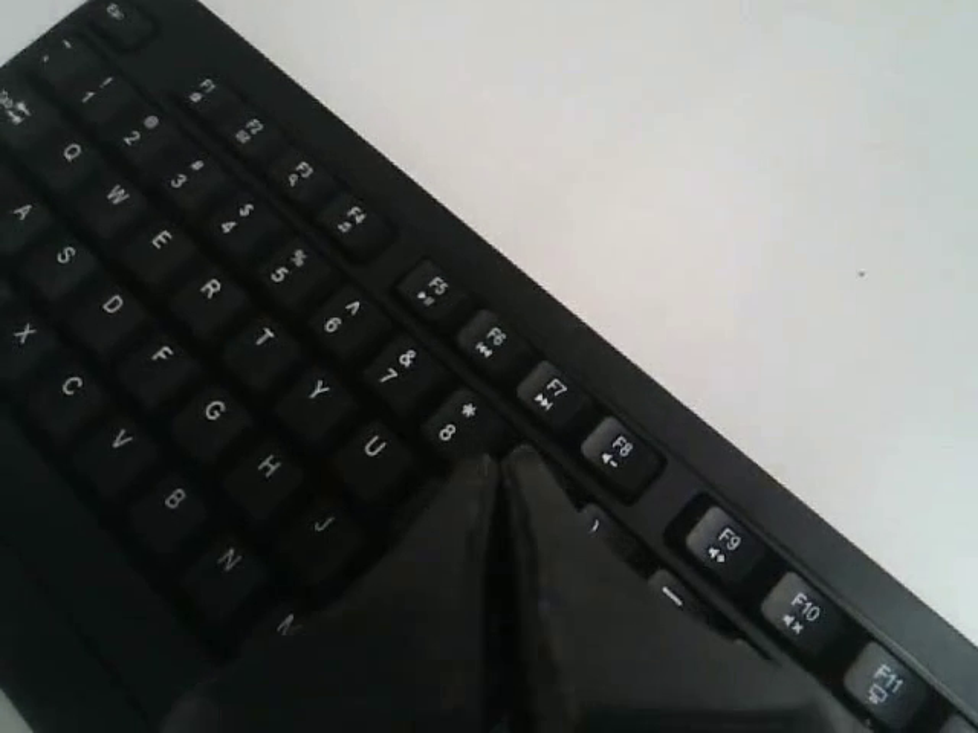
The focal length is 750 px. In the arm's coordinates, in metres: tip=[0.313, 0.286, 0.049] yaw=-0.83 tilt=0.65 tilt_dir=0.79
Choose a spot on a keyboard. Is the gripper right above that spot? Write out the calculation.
Keyboard: pixel (200, 307)
Going straight down, the gripper lands at: (497, 551)
Error right in the picture ≈ -0.072 m
Error up in the picture ≈ 0.056 m
Picture right, in the arm's axes = (cos(yaw), sin(yaw)) = (cos(-0.83), sin(-0.83)) = (0.675, -0.738)
Picture up, in the arm's axes = (-sin(yaw), cos(yaw)) = (0.738, 0.675)
Move = error right × picture right + error up × picture up = -0.072 × (0.675, -0.738) + 0.056 × (0.738, 0.675) = (-0.007, 0.091) m
Target = tip + move = (0.313, 0.286) + (-0.007, 0.091) = (0.306, 0.377) m
Distance to move = √((-0.007)² + 0.091²) = 0.091 m
Lined up (within 0.02 m)? 0.091 ≥ 0.02, so no
